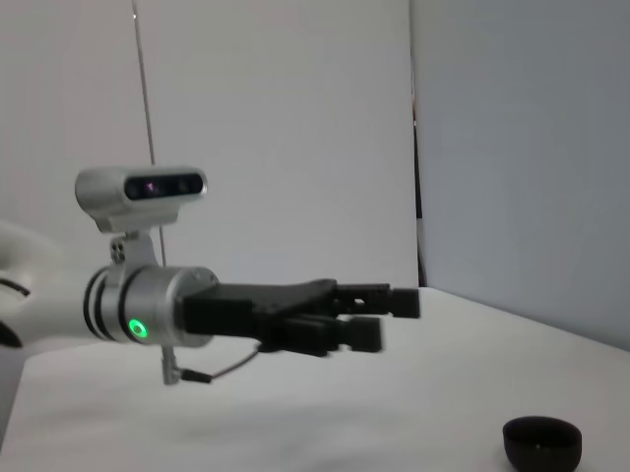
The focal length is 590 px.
Let me know the depth of point (162, 84).
Looks like 75.6 centimeters.
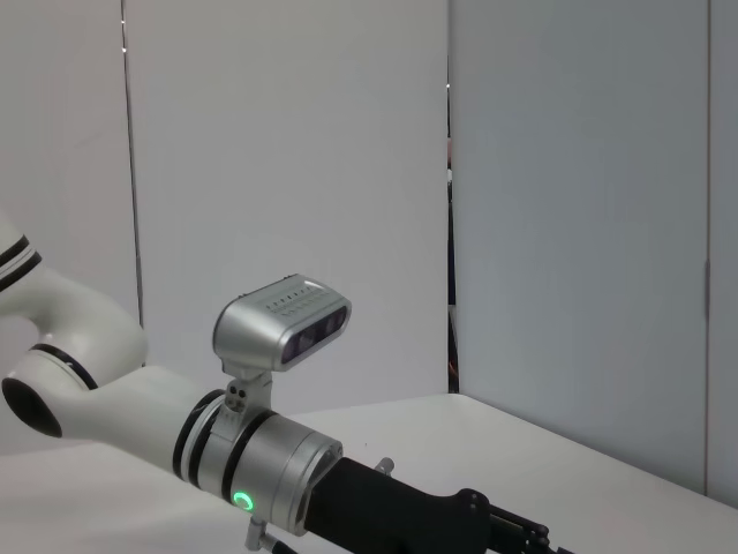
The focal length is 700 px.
Let me know the depth of point (170, 43).
Looks like 74.7 centimeters.
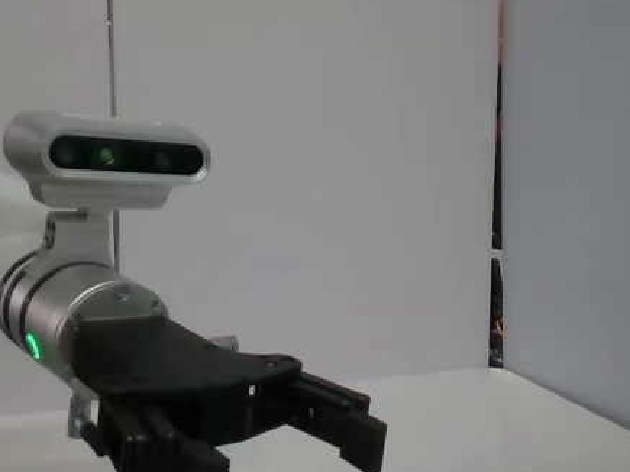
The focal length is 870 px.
Let me know the depth of point (151, 242).
Looks like 81.9 centimeters.
